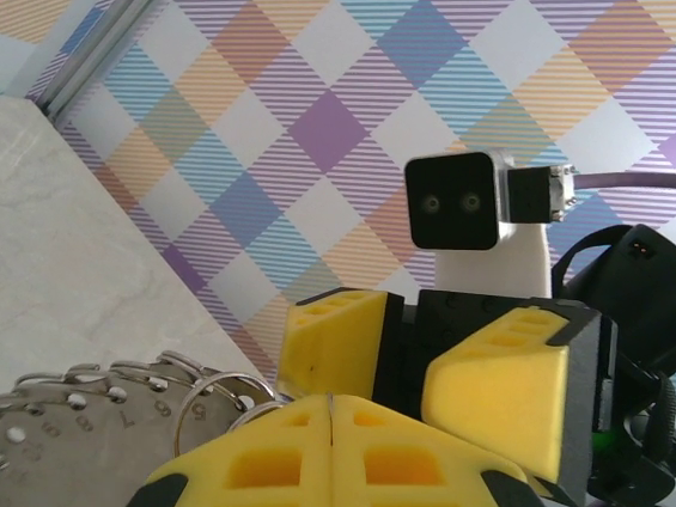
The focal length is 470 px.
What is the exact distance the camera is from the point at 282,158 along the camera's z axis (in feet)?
2.305

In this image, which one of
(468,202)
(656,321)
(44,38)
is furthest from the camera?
(44,38)

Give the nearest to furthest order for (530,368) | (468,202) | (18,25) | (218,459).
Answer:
1. (218,459)
2. (530,368)
3. (468,202)
4. (18,25)

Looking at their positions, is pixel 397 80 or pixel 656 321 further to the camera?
pixel 397 80

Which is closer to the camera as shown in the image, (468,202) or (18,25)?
(468,202)

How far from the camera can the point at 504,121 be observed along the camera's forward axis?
0.634 metres

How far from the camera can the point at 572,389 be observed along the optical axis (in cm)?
12.0

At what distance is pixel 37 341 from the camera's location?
434mm

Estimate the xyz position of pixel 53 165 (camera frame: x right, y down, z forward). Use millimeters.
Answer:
(-386, -119, 622)

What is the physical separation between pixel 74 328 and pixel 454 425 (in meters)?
0.472

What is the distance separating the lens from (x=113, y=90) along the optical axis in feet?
2.412

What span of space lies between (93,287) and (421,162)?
0.468 meters

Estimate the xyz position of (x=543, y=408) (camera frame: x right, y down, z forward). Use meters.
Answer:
(0.049, 0.037, 0.114)

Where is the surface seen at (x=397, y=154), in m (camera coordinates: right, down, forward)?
(0.085, -0.141, 0.670)

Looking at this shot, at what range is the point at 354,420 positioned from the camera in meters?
0.080

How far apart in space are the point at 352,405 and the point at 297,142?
0.642 meters

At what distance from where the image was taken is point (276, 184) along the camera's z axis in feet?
2.334

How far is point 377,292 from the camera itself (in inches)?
7.47

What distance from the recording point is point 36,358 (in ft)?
1.383

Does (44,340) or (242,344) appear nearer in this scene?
(44,340)

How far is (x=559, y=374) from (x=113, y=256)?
1.951 ft

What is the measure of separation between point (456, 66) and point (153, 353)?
21.04 inches

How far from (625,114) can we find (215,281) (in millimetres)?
629
